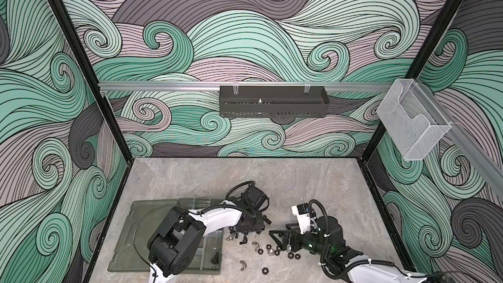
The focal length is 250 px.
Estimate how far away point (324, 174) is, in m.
1.176
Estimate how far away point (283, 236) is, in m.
0.760
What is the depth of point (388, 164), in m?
1.106
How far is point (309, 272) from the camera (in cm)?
87.7
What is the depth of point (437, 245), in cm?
84.1
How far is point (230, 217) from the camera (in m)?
0.674
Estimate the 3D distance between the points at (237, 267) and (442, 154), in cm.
78.6
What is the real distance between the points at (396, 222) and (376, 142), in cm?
37.7
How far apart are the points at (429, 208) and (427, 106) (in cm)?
35.3
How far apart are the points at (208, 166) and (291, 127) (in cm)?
43.2
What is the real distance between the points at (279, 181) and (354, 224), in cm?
36.1
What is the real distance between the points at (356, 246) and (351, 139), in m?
0.528
